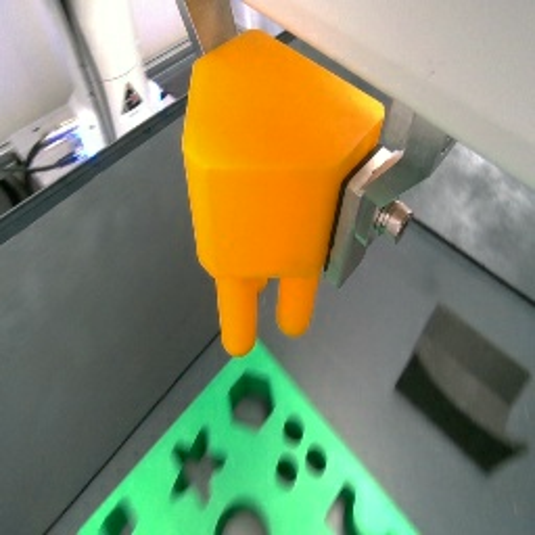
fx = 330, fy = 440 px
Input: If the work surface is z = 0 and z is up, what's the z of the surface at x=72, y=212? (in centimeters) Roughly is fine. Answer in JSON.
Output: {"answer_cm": 16}
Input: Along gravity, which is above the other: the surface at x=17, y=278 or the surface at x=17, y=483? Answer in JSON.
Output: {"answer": "surface at x=17, y=278"}
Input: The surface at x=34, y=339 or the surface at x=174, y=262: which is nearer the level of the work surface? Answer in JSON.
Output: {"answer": "surface at x=174, y=262"}
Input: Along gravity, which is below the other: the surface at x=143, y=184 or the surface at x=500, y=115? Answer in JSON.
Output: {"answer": "surface at x=143, y=184"}
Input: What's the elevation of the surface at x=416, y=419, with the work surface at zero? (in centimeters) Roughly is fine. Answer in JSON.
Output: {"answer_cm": 0}
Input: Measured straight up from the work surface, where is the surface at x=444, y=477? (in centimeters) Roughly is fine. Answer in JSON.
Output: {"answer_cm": 0}
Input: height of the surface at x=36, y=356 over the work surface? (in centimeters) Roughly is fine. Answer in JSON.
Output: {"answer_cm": 10}
